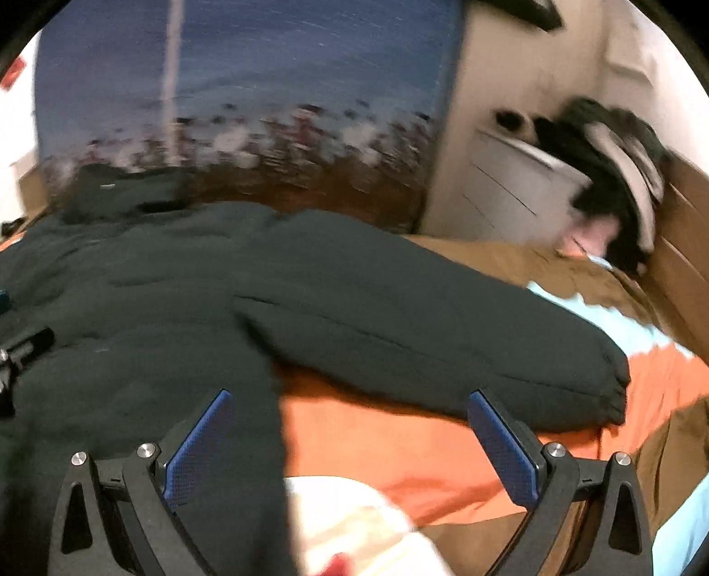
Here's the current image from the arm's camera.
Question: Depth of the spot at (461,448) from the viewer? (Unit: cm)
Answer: 18.5

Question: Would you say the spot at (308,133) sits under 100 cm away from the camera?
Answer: Yes.

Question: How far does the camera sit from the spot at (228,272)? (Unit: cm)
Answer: 25.2

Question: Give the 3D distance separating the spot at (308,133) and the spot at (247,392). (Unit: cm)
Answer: 70.5

